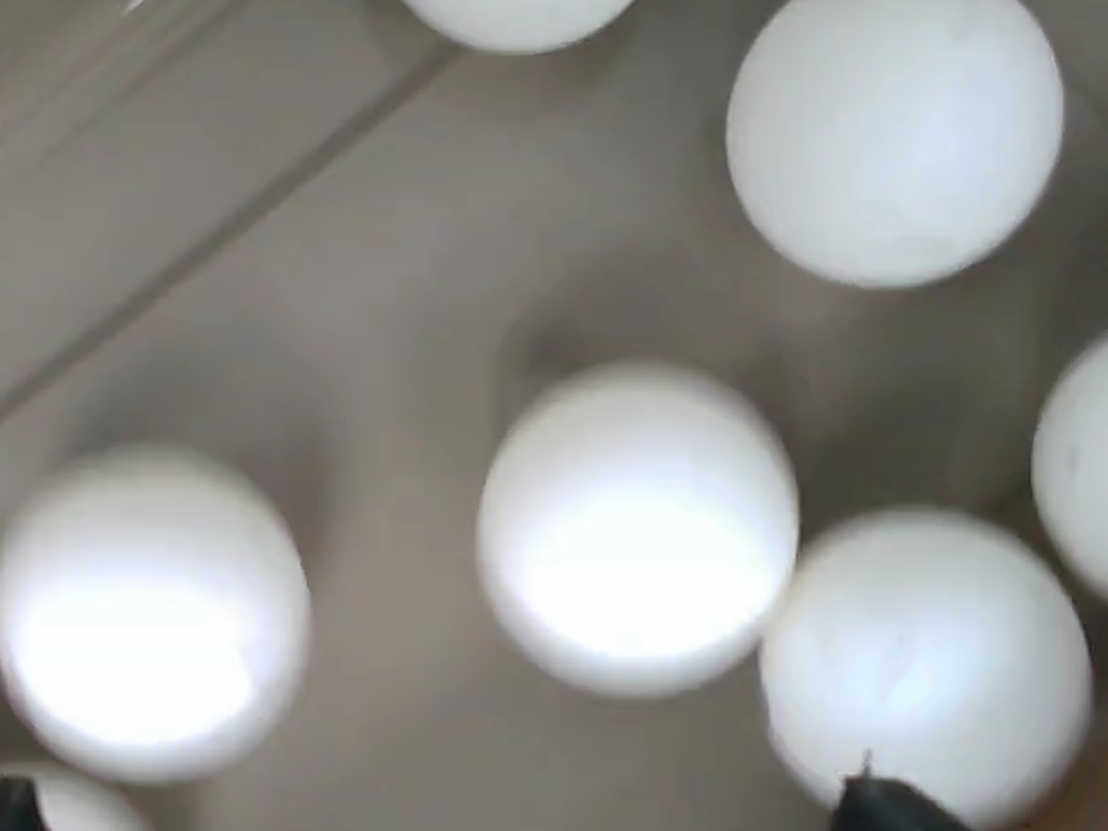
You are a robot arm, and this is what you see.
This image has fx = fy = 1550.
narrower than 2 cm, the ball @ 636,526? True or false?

false

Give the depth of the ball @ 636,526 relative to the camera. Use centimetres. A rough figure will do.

around 19 cm

